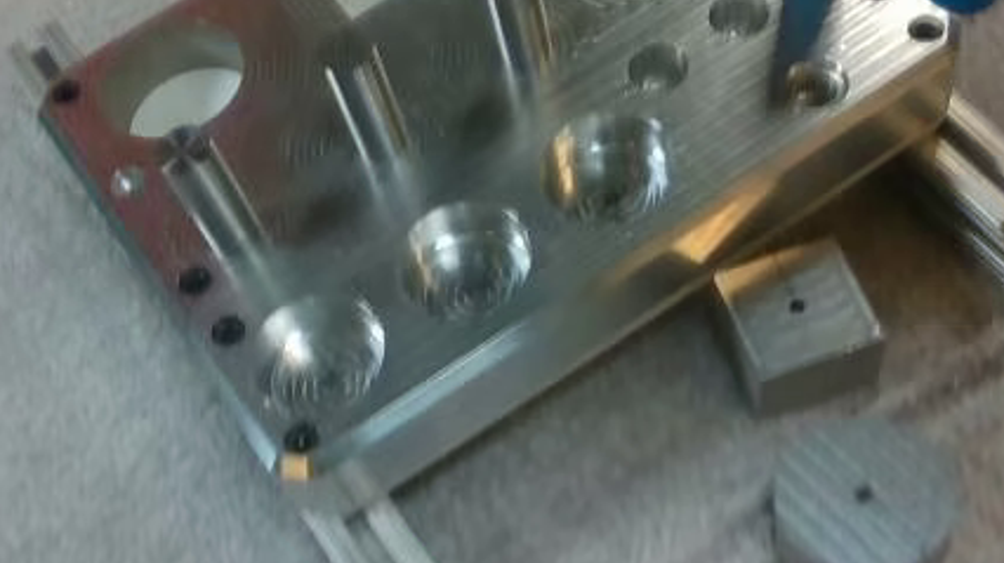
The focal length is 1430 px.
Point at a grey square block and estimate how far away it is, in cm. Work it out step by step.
Position in the image: (800, 321)
Endpoints: (773, 252), (826, 401)
Span in pixels = √((826 − 773)² + (401 − 252)²) = 158 px
Real span ≈ 4.8 cm
Distance = focal length × real span ÷ span in pixels = 1430 × 4.8 ÷ 158 = 43.4 cm
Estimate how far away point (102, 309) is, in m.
0.507
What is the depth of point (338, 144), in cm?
45.0
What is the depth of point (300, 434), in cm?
40.6
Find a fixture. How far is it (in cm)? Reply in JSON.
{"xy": [512, 170], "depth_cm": 43.6}
